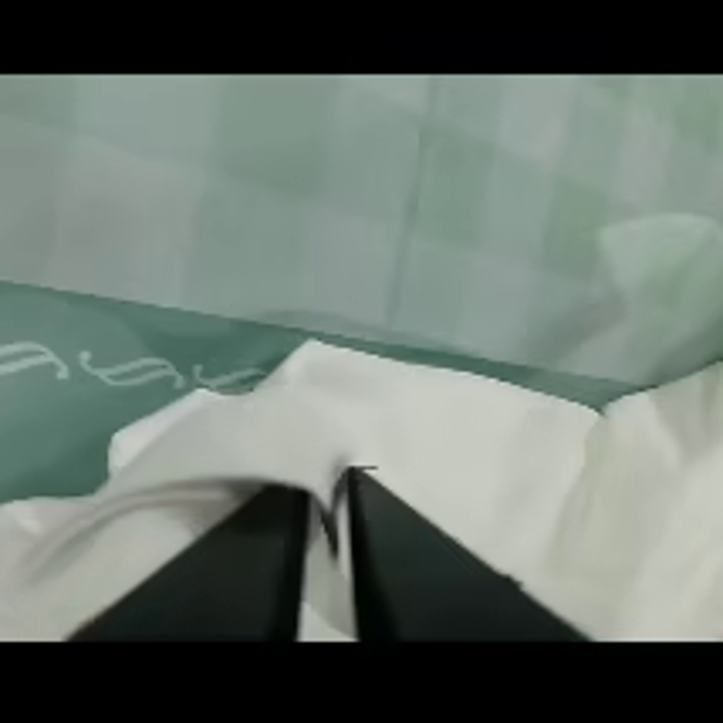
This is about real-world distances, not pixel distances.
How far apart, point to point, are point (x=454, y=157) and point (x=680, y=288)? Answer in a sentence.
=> The segment joining point (x=454, y=157) and point (x=680, y=288) has a length of 6.9 inches.
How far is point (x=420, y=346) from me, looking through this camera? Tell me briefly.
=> Point (x=420, y=346) appears at a camera distance of 11.6 inches.
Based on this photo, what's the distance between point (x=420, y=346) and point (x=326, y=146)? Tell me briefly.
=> As the crow flies, point (x=420, y=346) to point (x=326, y=146) is 3.2 inches.
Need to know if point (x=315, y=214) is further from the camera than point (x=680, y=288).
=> no
